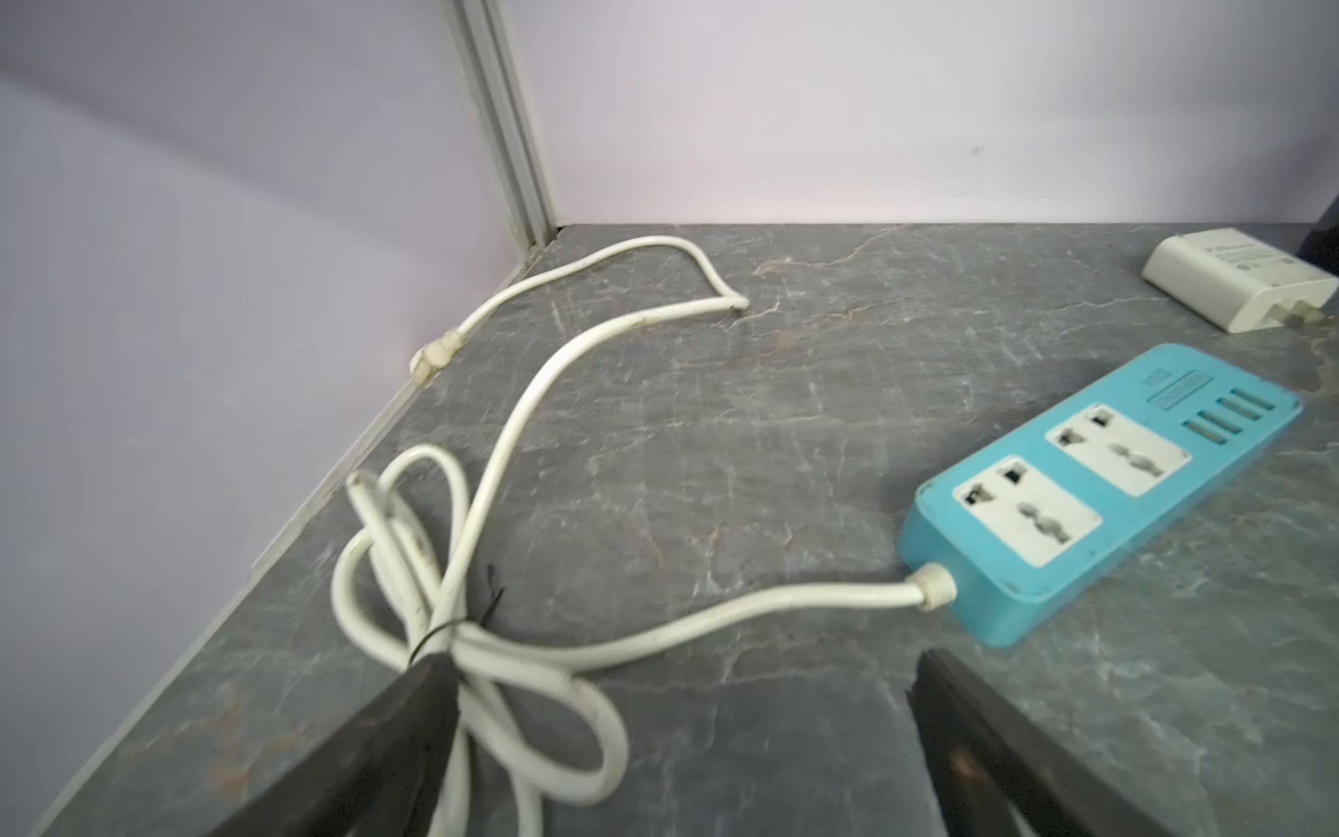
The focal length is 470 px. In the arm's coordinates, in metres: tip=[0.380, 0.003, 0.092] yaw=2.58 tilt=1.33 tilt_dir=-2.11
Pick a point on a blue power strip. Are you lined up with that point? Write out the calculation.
Blue power strip: at (1100, 478)
Spot straight below the gripper: (700, 790)
Offset right in the image ≈ 0.153 m
Offset up in the image ≈ 0.076 m
Image right, in the arm's axes = (cos(yaw), sin(yaw)) = (cos(2.58), sin(2.58)) = (-0.846, 0.533)
Image up, in the arm's axes = (-sin(yaw), cos(yaw)) = (-0.533, -0.846)
Move = offset right × image right + offset up × image up = 0.153 × (-0.846, 0.533) + 0.076 × (-0.533, -0.846) = (-0.170, 0.017) m
New position = tip + move = (0.380, 0.003) + (-0.170, 0.017) = (0.210, 0.020) m
Length of the move = √((-0.170)² + 0.017²) = 0.171 m
Lined up (within 0.02 m)? 0.171 ≥ 0.02, so no
